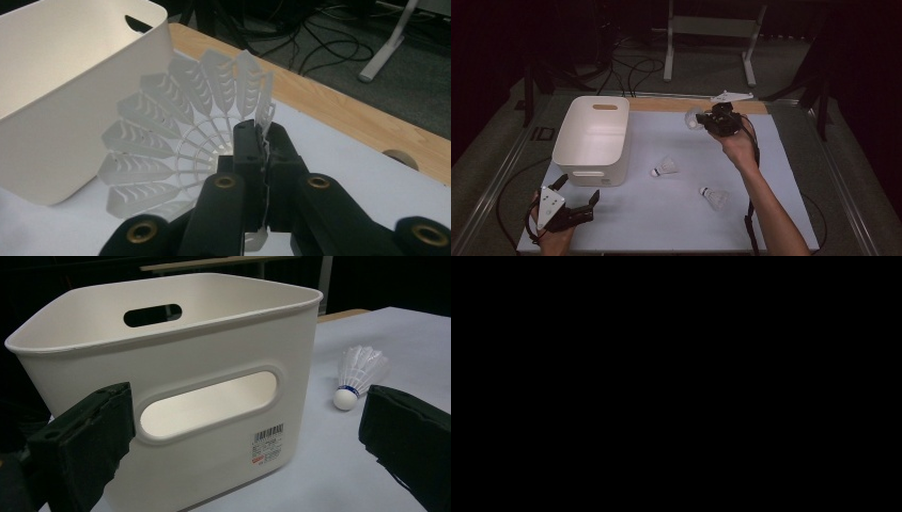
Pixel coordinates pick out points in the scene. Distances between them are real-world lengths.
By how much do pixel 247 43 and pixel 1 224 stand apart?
4.817 feet

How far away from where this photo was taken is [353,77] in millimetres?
1344

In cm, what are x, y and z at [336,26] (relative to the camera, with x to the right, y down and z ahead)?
(73.5, -67.3, 165.7)

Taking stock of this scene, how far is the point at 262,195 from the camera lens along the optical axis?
0.260 ft

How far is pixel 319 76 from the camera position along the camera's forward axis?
1.373 metres

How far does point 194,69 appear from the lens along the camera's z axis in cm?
15.7

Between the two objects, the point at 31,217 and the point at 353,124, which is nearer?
the point at 31,217

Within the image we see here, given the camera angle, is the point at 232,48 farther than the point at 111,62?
Yes

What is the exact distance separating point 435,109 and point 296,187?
148.5 centimetres

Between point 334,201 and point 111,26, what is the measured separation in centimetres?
44.9

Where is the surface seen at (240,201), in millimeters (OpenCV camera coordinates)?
(4, 18, 64)

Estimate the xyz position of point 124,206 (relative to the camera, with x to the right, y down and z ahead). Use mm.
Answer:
(-53, 41, 134)

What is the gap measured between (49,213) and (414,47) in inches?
73.12

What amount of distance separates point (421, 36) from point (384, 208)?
5.664ft

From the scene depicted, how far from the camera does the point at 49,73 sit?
1.280 feet

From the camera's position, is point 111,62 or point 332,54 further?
point 332,54

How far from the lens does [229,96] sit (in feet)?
0.541

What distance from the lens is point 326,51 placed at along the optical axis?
1.496m

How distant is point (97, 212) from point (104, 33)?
0.930 ft

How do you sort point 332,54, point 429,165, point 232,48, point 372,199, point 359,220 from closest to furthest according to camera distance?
point 359,220 → point 372,199 → point 429,165 → point 232,48 → point 332,54

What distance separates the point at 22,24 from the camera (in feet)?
1.107

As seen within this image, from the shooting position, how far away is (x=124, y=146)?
0.491 feet

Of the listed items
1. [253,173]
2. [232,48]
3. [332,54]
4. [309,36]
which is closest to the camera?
[253,173]
